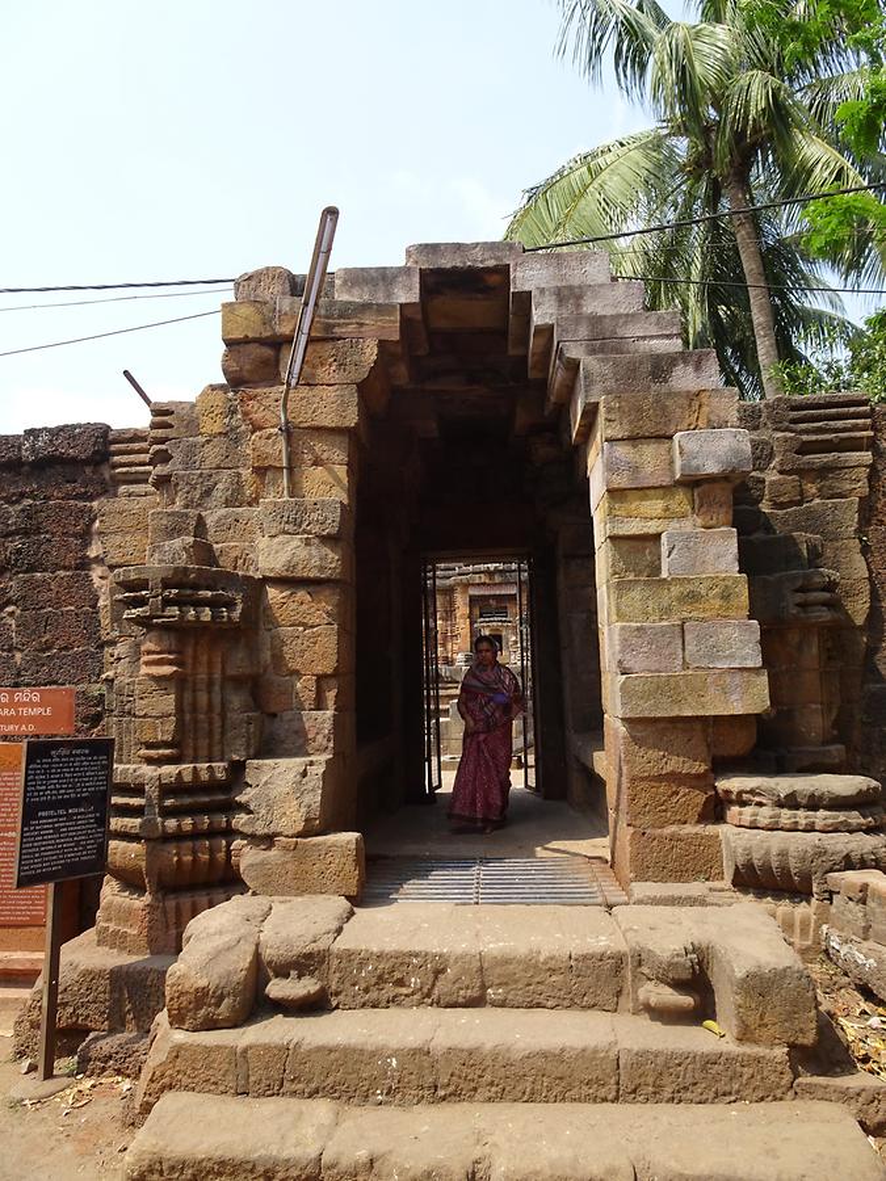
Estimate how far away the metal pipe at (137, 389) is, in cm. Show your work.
Edge pixels: (123, 370), (152, 408)
True size ≈ 37.1 cm
Size in the image = √((152 − 123)² + (408 − 370)²) = 48 px
Focal length ≈ 780 px
Depth = focal length × true size ÷ size in the image = 780 × 37.1 ÷ 48 = 602.9 cm
